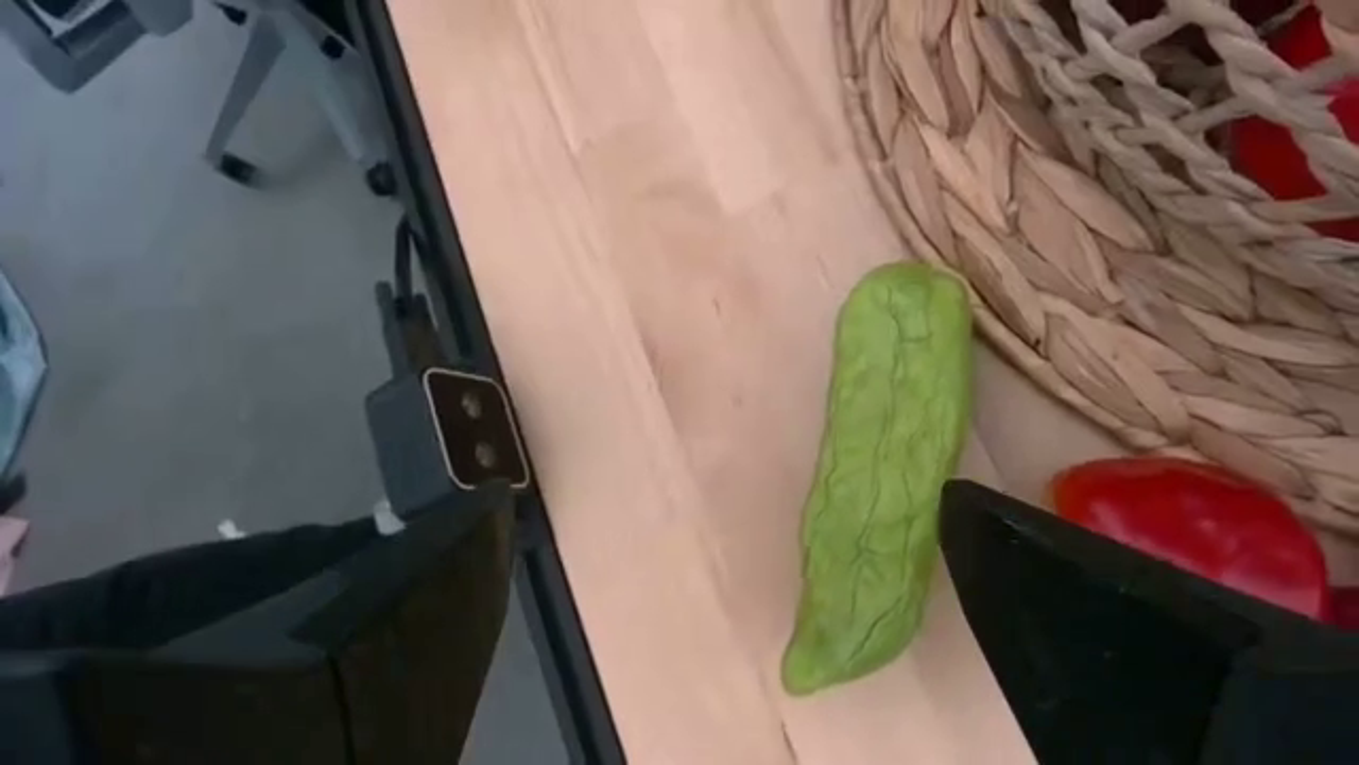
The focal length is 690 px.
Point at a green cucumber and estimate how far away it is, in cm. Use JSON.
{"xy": [895, 436], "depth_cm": 18.9}
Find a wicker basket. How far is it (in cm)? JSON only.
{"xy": [1168, 294], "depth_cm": 19.7}
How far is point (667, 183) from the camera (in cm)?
26.0
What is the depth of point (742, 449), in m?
0.239
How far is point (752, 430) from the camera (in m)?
0.239
